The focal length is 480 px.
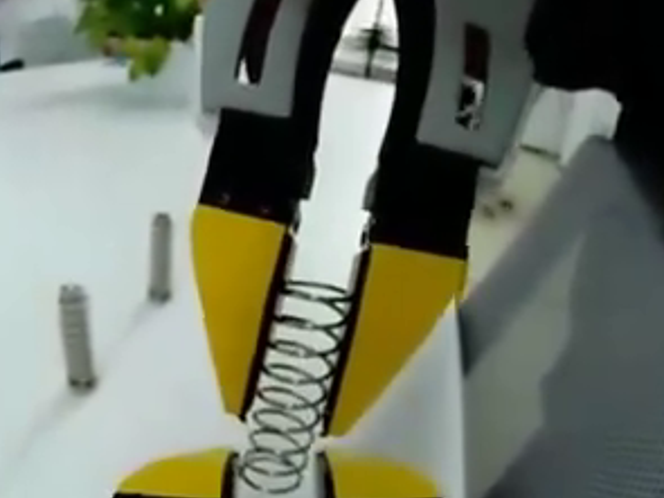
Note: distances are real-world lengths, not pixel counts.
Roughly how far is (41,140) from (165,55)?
294 millimetres

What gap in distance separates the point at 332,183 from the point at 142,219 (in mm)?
253

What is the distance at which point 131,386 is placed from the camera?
227mm

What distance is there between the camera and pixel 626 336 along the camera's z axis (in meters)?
0.197

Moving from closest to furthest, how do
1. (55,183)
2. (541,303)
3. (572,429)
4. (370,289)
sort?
(370,289) < (572,429) < (541,303) < (55,183)

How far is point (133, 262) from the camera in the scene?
338mm

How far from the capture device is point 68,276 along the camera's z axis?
0.984ft

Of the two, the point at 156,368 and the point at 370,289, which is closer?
the point at 370,289

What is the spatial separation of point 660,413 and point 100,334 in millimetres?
294

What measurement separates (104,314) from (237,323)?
213mm

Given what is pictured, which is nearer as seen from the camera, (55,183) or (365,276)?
(365,276)

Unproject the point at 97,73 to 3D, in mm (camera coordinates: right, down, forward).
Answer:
(-674, -508, 1195)

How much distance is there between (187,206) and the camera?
0.448 metres

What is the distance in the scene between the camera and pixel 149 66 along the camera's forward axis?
756 millimetres

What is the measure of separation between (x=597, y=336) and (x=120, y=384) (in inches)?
9.87

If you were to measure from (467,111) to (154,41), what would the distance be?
0.794 meters

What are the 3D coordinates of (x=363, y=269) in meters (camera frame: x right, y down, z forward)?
(0.007, 0.004, 0.102)

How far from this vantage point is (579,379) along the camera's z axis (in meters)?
0.219

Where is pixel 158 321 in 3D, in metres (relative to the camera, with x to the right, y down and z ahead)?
(-0.107, 0.046, 0.281)

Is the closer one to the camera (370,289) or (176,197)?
(370,289)

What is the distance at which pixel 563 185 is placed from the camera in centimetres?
30.2

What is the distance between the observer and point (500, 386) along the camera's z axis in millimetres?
288

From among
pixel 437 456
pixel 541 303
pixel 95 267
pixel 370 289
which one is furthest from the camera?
pixel 95 267
